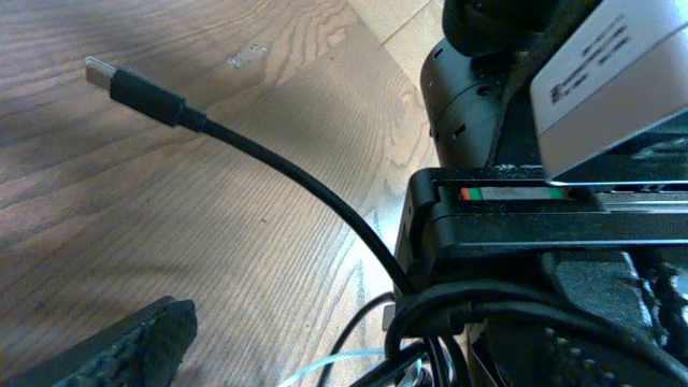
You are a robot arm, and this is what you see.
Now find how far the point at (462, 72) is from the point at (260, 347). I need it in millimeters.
Approx. 204 mm

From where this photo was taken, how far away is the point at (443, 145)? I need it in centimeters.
Approx. 15.0 cm

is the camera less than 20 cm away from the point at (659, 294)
Yes

